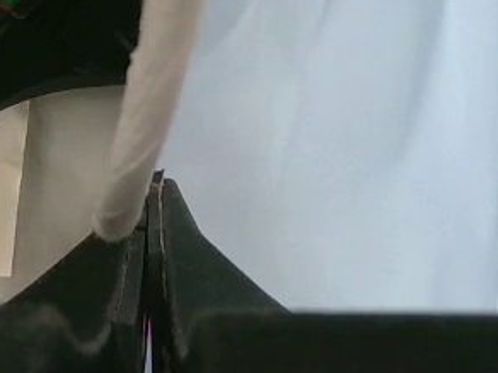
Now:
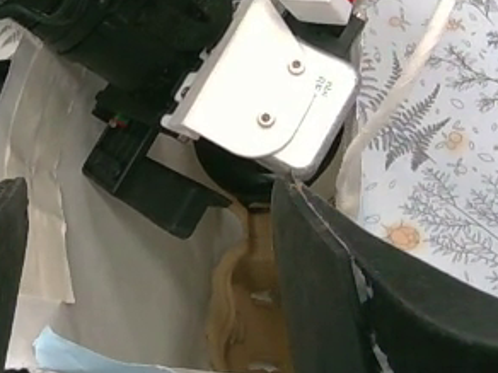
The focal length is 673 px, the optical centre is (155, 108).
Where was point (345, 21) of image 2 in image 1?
moved
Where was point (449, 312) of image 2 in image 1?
on the gripper
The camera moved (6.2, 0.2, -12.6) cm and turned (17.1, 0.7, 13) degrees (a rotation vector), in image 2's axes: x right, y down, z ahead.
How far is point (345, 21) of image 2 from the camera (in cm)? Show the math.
Match in image 1: it moved, so can't triangulate
Depth ≈ 21.1 cm
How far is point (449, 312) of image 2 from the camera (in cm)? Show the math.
Match in image 1: it moves with the camera, so can't triangulate
Depth ≈ 7.7 cm
